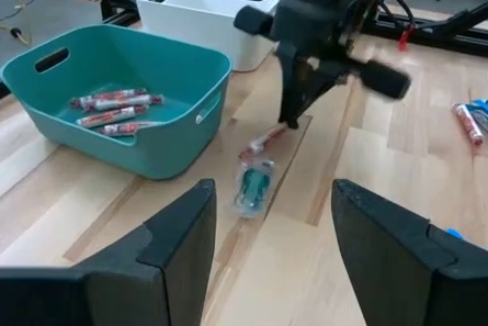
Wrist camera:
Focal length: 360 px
[request] wrist camera vertical offset from the gripper axis to the white tray near column 192, row 18
[reply] up: 3.6 cm
[request] Does reaching the white tray near column 192, row 18 mean moving the hand left or right?
[reply] left
[request] How deep is the white tray near column 192, row 18 relative to the fingertips, in the gripper's pointing direction?
[reply] 39.8 cm
